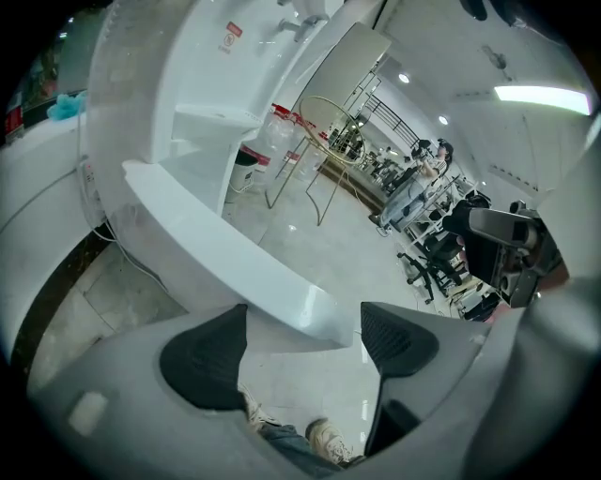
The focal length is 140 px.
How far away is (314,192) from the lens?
1401mm

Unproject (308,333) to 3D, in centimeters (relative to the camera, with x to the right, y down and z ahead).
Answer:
(0.5, 6.9, 9.0)

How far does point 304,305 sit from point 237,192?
679mm

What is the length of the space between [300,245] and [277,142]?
57.2 cm

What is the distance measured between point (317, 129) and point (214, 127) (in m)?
1.531

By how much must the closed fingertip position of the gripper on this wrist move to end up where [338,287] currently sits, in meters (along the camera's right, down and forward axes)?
(0.184, 0.211, 0.595)

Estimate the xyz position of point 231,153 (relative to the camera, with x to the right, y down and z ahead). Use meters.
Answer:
(-0.193, -0.231, 0.334)

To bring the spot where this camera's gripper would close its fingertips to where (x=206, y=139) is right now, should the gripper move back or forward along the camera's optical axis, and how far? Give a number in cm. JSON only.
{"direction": "forward", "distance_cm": 4.9}

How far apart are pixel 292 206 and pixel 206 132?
862mm

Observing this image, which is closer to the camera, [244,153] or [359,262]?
[244,153]

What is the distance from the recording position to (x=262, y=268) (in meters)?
0.100

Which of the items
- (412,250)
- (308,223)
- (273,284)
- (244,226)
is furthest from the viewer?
(412,250)

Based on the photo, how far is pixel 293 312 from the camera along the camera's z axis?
3.66 inches

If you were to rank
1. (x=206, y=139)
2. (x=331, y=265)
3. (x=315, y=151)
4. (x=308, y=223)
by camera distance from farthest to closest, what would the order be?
(x=315, y=151) → (x=308, y=223) → (x=331, y=265) → (x=206, y=139)

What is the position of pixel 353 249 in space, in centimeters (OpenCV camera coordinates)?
(39.8, 9.9, 105.0)

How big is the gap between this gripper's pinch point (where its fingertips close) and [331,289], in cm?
61.4

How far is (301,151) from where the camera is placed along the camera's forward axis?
1.092m

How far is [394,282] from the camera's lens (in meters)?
1.086

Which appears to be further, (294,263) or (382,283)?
(382,283)

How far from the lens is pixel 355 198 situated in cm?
223.1

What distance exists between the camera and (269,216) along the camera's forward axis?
802 mm

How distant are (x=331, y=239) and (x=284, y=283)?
0.904 metres

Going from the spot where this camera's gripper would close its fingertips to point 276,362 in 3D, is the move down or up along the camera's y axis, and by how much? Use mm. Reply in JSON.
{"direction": "down", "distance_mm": 334}

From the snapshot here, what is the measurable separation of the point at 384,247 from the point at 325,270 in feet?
3.668

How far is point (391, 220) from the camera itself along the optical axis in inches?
106.85

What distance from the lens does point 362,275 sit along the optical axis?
90.0 cm
